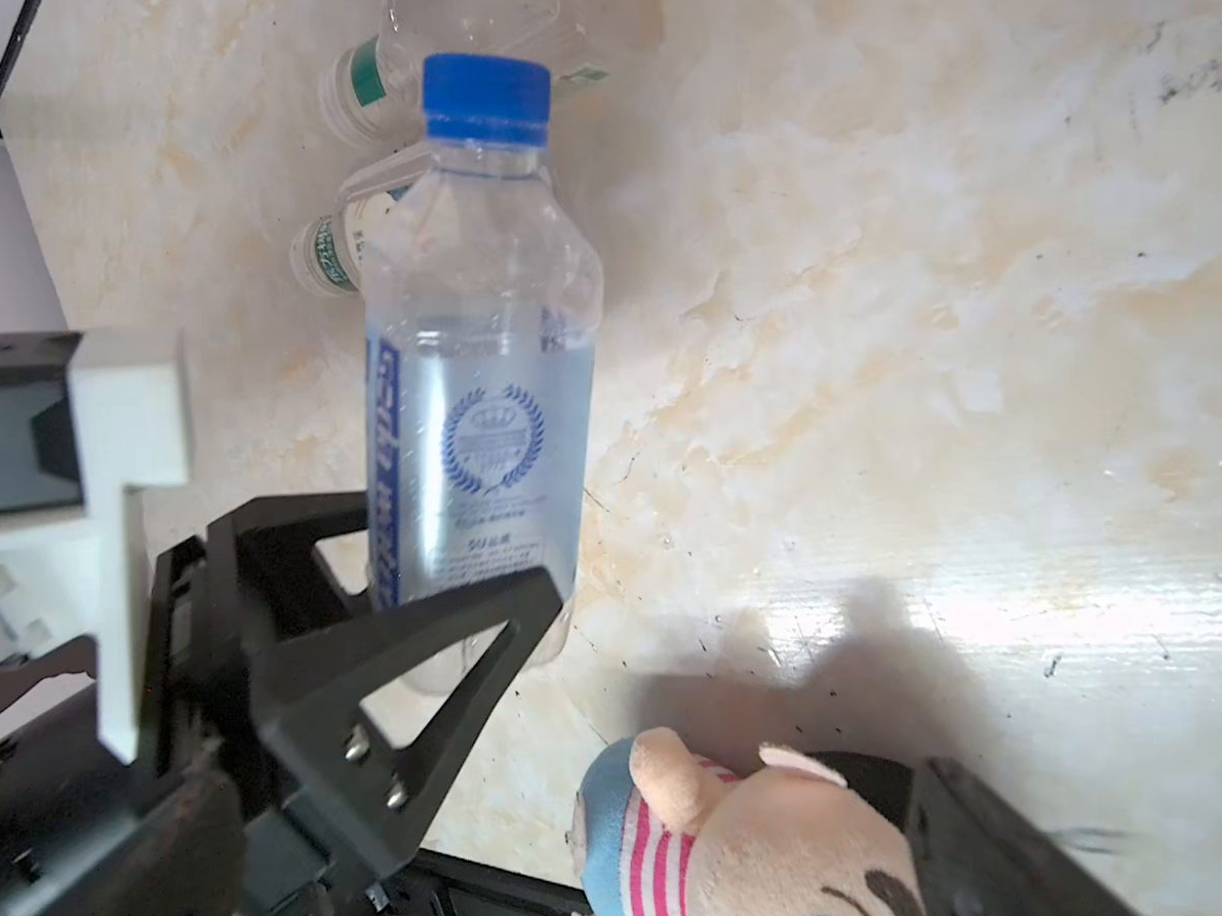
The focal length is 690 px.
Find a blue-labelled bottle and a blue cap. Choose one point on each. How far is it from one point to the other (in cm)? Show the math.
Blue-labelled bottle: at (483, 271), depth ≈ 16.2 cm
Blue cap: at (483, 91), depth ≈ 16.1 cm
Offset across the image ≈ 3.9 cm
Depth offset = 16.2 - 16.1 = 0.1 cm
Straight-line distance = sqrt(offset across the image^2 + depth offset^2) = sqrt(3.9^2 + 0.1^2) = 3.9 cm
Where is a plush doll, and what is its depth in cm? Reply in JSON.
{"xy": [750, 882], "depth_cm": 23.1}
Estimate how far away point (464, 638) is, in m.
0.18
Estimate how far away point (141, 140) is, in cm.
53.2
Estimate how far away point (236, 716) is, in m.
0.17
